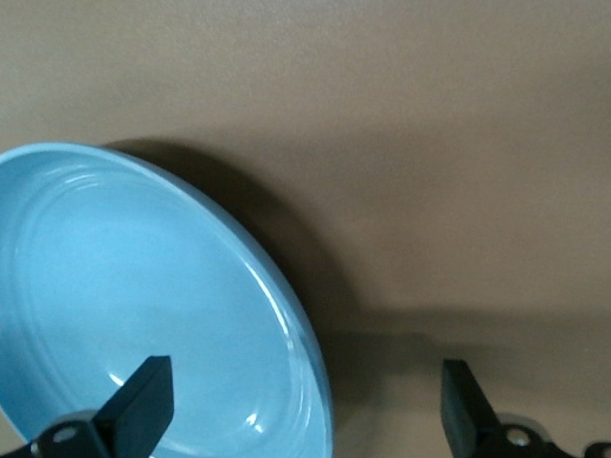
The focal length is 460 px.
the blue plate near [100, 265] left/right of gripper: left
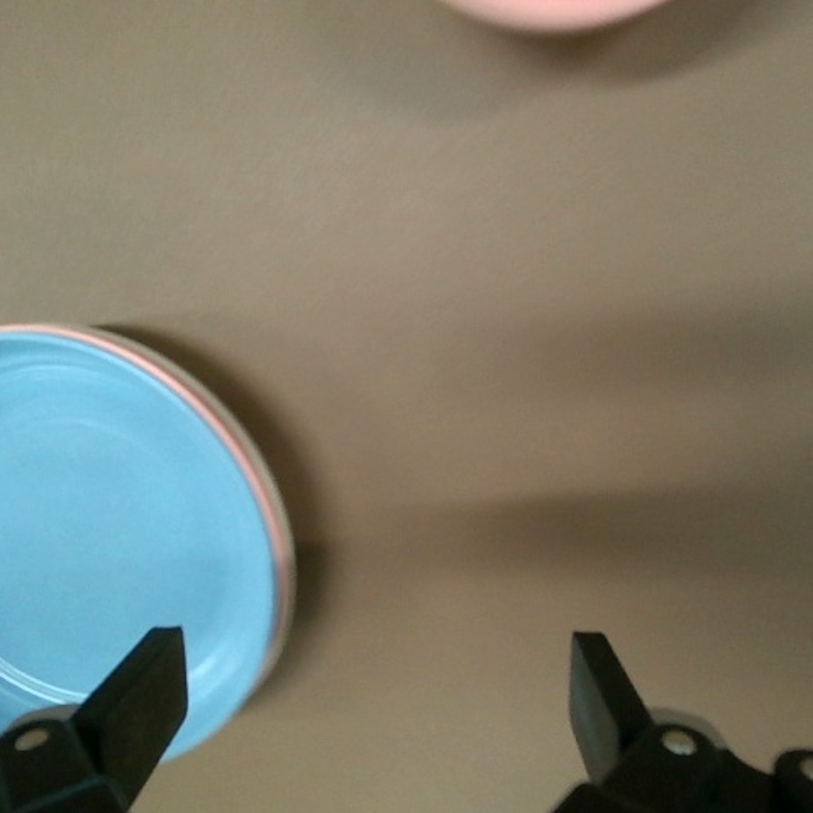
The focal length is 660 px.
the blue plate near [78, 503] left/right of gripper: left
